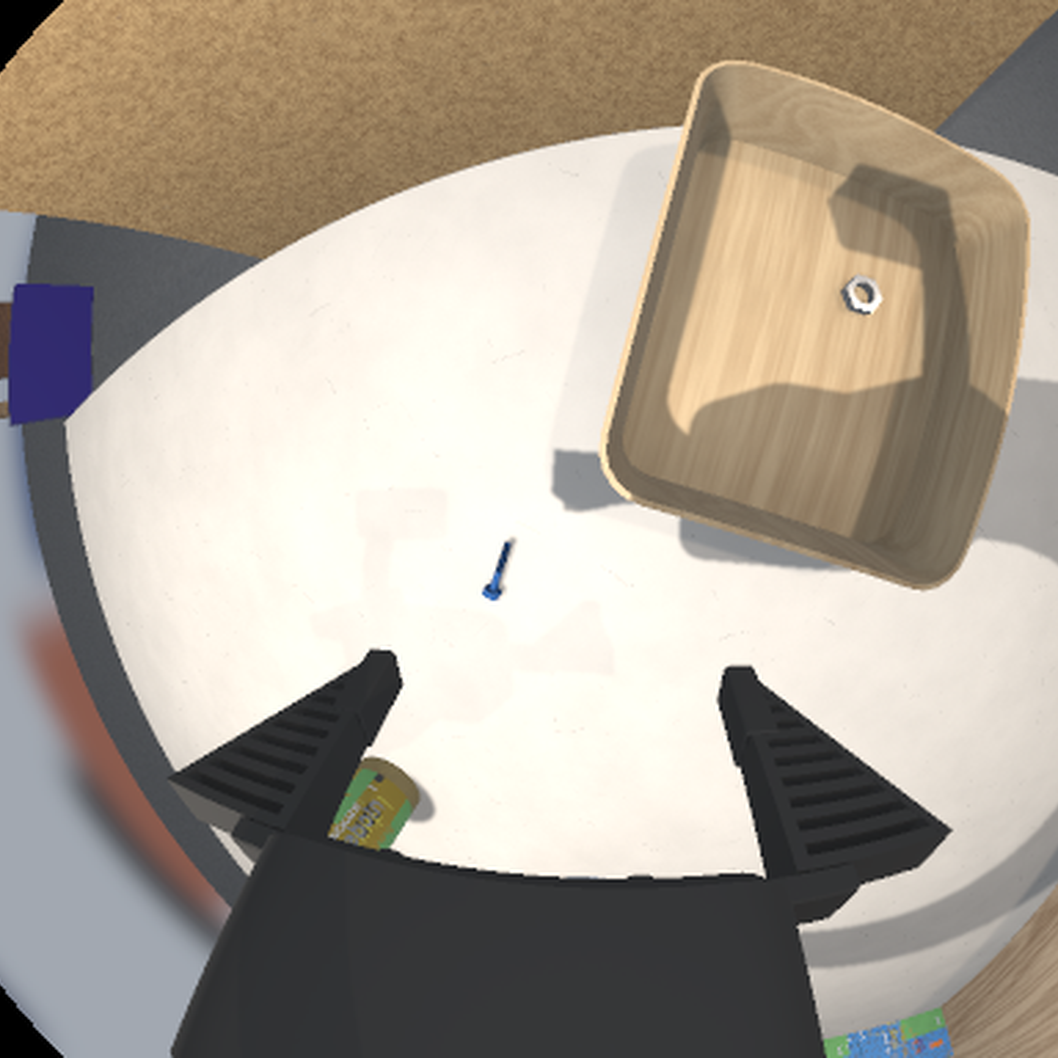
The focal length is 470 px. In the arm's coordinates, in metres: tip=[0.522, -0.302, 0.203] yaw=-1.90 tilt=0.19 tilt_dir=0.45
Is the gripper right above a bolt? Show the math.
Bolt: at (494, 585)
Where the gripper would land: (607, 557)
Offset right in the image ≈ -0.056 m
Offset up in the image ≈ -0.017 m
Image right, in the arm's axes = (cos(yaw), sin(yaw)) = (cos(-1.90), sin(-1.90)) = (-0.323, -0.946)
Image up, in the arm's axes = (-sin(yaw), cos(yaw)) = (0.946, -0.323)
Move = offset right · image right + offset up · image up = -0.056 · (-0.323, -0.946) + (-0.017) · (0.946, -0.323) = (0.002, 0.058) m
New position = tip + move = (0.522, -0.302) + (0.002, 0.058) = (0.524, -0.244) m
Length of the move = √(0.002² + 0.058²) = 0.058 m
Lined up (within 0.02 m)? 0.058 ≥ 0.02, so no
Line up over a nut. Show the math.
Nut: at (869, 290)
Where the gripper would land: (607, 557)
Offset right in the image ≈ 0.116 m
Offset up in the image ≈ 0.136 m
Image right, in the arm's axes = (cos(yaw), sin(yaw)) = (cos(-1.90), sin(-1.90)) = (-0.323, -0.946)
Image up, in the arm's axes = (-sin(yaw), cos(yaw)) = (0.946, -0.323)
Move = offset right · image right + offset up · image up = 0.116 · (-0.323, -0.946) + 0.136 · (0.946, -0.323) = (0.091, -0.154) m
New position = tip + move = (0.522, -0.302) + (0.091, -0.154) = (0.613, -0.456) m
Length of the move = √(0.091² + (-0.154)²) = 0.179 m
Lined up already (within 0.02 m)? 0.179 ≥ 0.02, so no
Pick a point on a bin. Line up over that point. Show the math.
Bin: at (789, 343)
Where the gripper would land: (607, 557)
Offset right in the image ≈ 0.078 m
Offset up in the image ≈ 0.106 m
Image right, in the arm's axes = (cos(yaw), sin(yaw)) = (cos(-1.90), sin(-1.90)) = (-0.323, -0.946)
Image up, in the arm's axes = (-sin(yaw), cos(yaw)) = (0.946, -0.323)
Move = offset right · image right + offset up · image up = 0.078 · (-0.323, -0.946) + 0.106 · (0.946, -0.323) = (0.075, -0.108) m
New position = tip + move = (0.522, -0.302) + (0.075, -0.108) = (0.597, -0.410) m
Length of the move = √(0.075² + (-0.108)²) = 0.131 m
Lined up already (within 0.02 m)? 0.131 ≥ 0.02, so no
